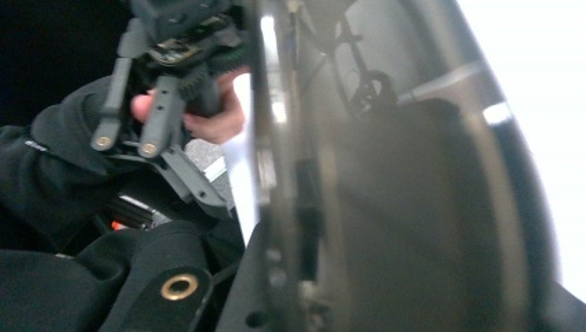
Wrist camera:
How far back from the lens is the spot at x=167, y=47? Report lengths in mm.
155 millimetres
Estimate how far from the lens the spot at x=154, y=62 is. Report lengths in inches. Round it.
6 inches
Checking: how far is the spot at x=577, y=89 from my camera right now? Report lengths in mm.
185 millimetres
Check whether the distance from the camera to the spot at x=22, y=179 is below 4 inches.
No
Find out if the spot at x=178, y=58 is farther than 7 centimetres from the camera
Yes
